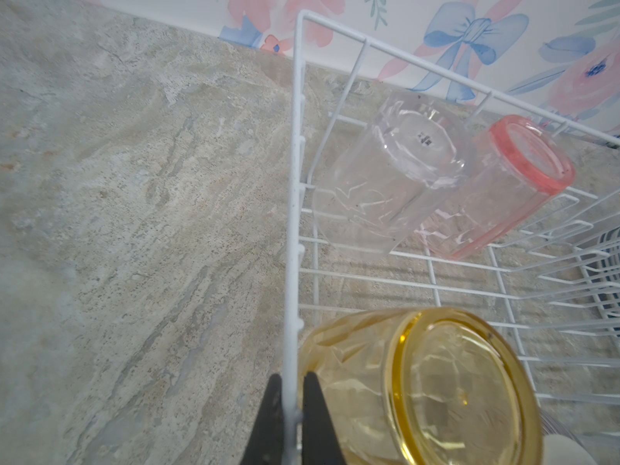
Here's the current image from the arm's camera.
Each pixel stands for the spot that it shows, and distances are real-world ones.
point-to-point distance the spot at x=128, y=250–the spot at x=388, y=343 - 18.2cm.
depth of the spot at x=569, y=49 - 42.8cm.
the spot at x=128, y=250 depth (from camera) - 17.9cm.
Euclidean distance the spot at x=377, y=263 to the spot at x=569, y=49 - 46.6cm.
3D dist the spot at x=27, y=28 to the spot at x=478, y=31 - 52.0cm.
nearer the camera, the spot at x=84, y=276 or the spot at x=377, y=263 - The spot at x=84, y=276.
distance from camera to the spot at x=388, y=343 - 9.8cm.
